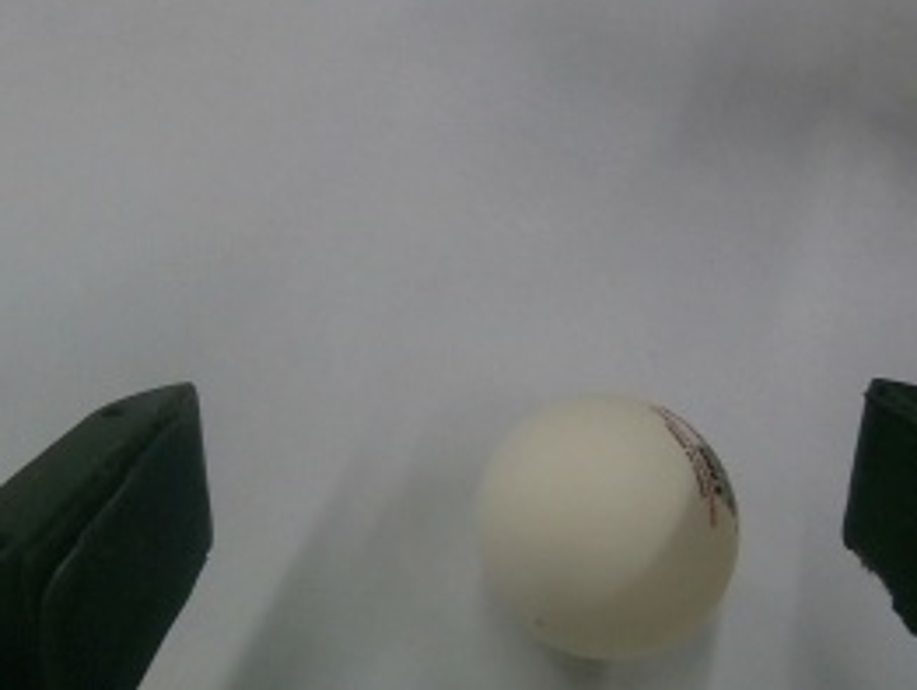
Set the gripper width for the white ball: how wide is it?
38 mm
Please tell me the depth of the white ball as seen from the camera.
105 mm
